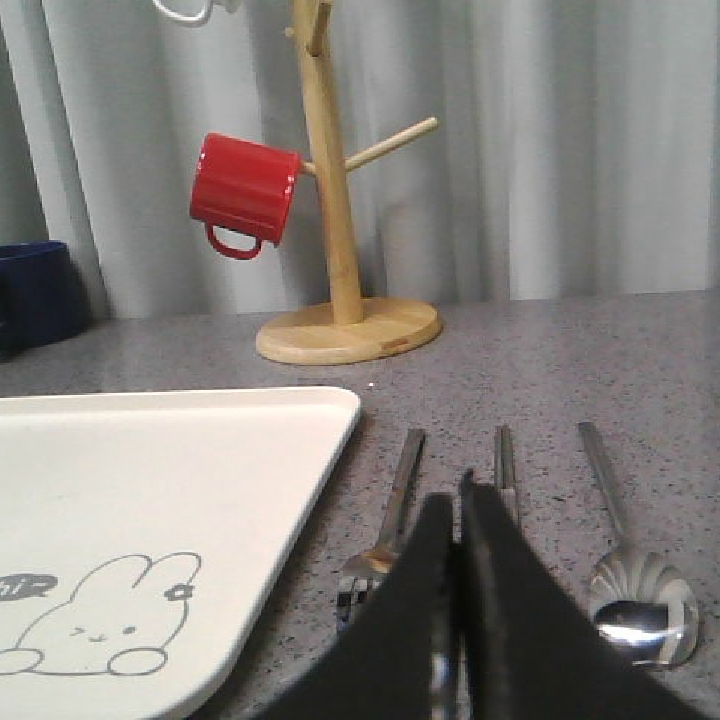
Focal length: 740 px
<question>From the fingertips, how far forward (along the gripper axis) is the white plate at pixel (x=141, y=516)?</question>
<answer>201 mm.</answer>
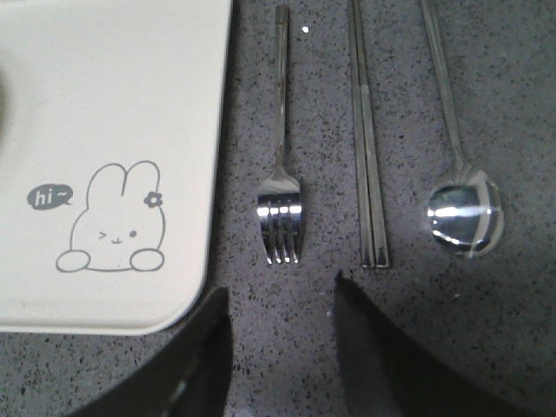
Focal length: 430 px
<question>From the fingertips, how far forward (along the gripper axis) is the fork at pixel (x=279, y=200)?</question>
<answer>123 mm.</answer>
